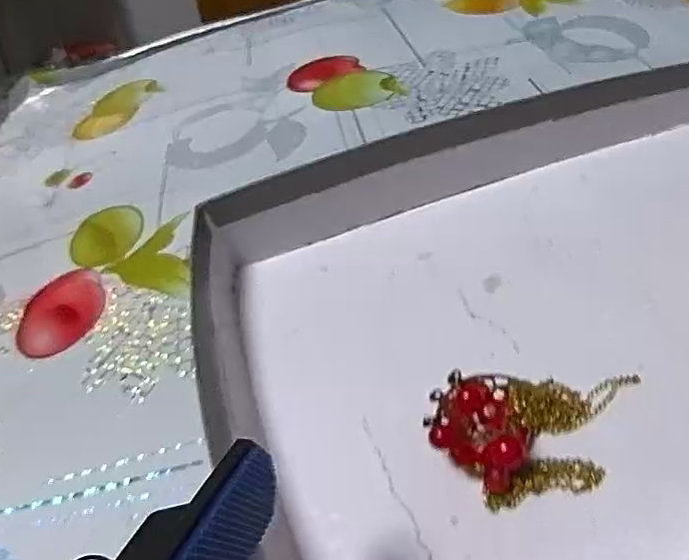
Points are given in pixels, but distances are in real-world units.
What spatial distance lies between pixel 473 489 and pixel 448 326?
0.065 m

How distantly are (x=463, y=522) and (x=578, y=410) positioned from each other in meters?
0.051

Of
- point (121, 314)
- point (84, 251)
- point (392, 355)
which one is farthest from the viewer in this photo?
point (84, 251)

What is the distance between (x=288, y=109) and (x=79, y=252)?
153 millimetres

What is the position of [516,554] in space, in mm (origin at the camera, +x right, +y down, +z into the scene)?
(43, 75, 150)

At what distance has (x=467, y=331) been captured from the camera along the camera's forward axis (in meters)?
0.212

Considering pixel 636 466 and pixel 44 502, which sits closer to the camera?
pixel 636 466

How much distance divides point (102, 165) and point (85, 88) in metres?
0.161

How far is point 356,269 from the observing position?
0.247m

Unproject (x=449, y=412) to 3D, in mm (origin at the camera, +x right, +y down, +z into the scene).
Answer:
(28, 36, 166)

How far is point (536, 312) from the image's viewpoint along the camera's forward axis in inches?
8.31

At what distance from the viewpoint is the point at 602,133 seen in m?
0.268

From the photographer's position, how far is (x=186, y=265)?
0.909 feet

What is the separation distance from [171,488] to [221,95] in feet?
0.942

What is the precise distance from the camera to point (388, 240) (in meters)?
0.255

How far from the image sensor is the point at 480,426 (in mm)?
161

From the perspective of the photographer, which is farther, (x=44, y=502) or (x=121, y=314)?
(x=121, y=314)

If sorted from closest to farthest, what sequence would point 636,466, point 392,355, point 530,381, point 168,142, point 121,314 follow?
point 636,466 < point 530,381 < point 392,355 < point 121,314 < point 168,142

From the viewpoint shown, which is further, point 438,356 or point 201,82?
point 201,82

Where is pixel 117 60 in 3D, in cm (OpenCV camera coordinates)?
(-21.0, -18.7, 49.8)

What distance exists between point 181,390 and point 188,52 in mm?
356

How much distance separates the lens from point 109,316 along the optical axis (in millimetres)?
264

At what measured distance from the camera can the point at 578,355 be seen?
0.634ft
